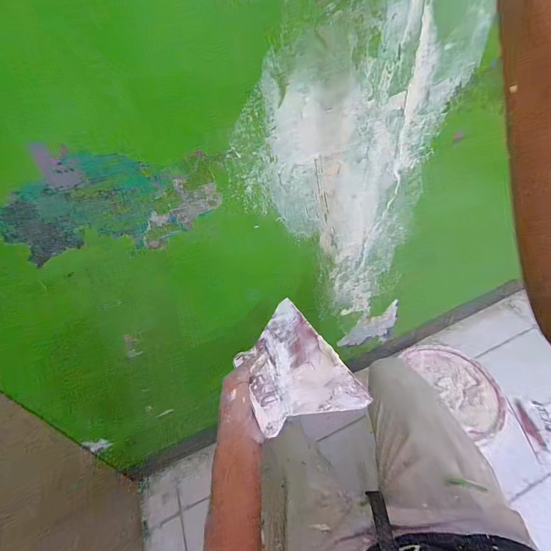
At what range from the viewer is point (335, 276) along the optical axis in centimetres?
68.8

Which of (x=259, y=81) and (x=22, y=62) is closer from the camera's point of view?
(x=22, y=62)

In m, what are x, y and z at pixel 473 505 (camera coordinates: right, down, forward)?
(0.302, 0.349, 0.520)

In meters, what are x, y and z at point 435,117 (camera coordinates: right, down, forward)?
(0.267, -0.266, 0.530)

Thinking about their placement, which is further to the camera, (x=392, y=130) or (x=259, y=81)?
(x=392, y=130)

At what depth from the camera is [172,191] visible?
1.384ft

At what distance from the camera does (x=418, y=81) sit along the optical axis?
0.473 m

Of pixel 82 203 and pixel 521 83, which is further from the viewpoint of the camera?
pixel 82 203

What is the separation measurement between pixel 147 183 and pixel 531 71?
0.390m

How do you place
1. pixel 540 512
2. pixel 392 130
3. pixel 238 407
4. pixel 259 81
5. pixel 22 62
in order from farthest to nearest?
pixel 540 512, pixel 392 130, pixel 238 407, pixel 259 81, pixel 22 62

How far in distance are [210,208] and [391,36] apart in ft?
1.098

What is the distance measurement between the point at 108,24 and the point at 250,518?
1.814 ft

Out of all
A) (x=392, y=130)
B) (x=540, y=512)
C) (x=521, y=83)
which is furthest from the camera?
(x=540, y=512)

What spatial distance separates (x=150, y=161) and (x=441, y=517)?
26.32 inches

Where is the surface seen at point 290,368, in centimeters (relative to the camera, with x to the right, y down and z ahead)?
(2.1, 12.8, 45.6)

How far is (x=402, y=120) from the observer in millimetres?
504

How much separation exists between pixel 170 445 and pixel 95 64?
0.885 meters

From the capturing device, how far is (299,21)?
35.5 centimetres

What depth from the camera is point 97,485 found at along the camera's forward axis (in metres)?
0.727

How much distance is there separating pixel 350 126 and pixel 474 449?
61.6 centimetres

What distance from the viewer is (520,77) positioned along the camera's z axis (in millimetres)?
229

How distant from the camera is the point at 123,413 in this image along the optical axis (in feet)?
2.585

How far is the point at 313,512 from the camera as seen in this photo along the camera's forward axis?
1.992 feet
